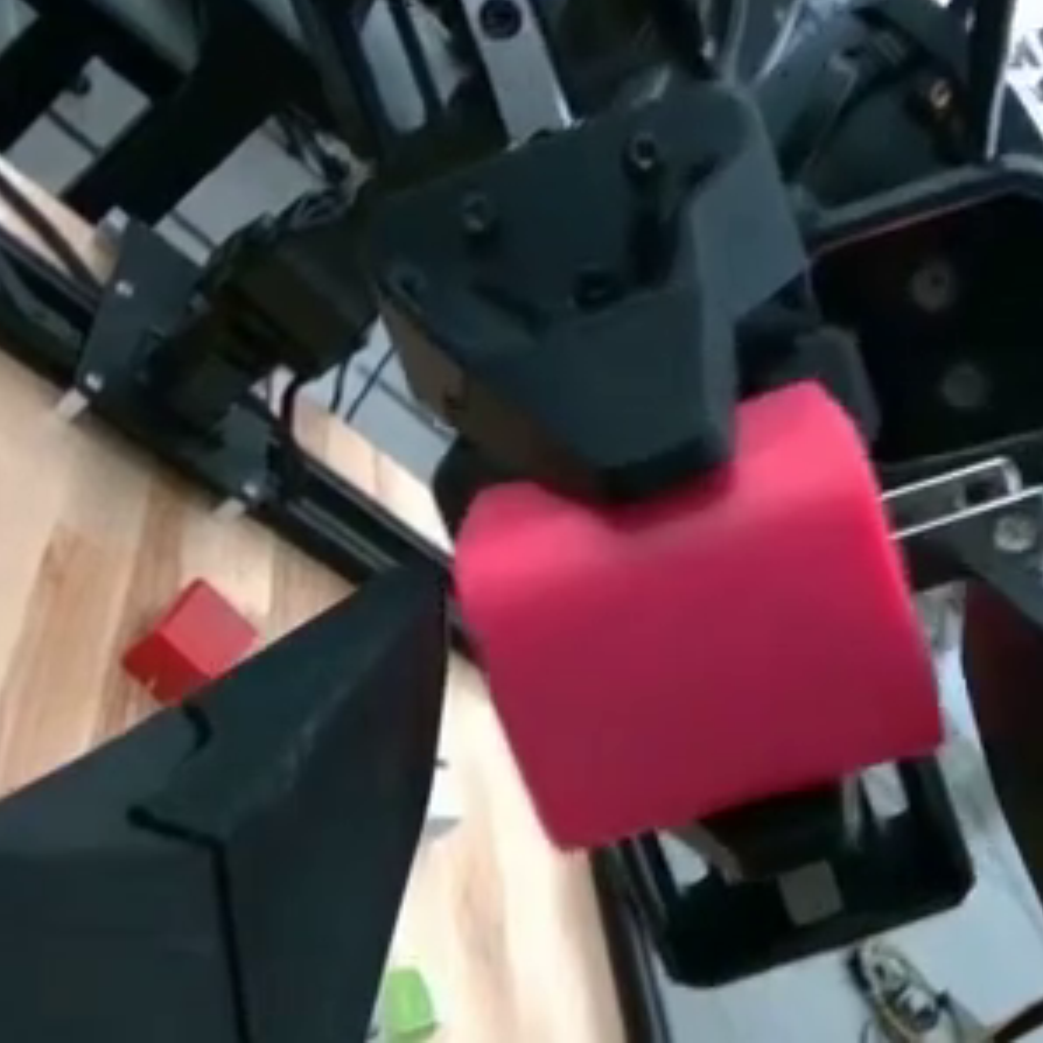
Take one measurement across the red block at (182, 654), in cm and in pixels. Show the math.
Physical size ≈ 5.2 cm
Edge pixels: (150, 687), (229, 608)
Size in pixels = √((229 − 150)² + (687 − 608)²) = 112 px
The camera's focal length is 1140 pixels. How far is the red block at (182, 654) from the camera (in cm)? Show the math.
Distance = focal length × physical size ÷ size in pixels = 1140 × 5.2 ÷ 112 = 52.9 cm
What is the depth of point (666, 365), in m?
0.111
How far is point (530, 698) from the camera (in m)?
0.099
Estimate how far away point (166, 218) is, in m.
1.021
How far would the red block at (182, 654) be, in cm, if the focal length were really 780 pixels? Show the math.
Distance = focal length × physical size ÷ size in pixels = 780 × 5.2 ÷ 112 = 36.2 cm
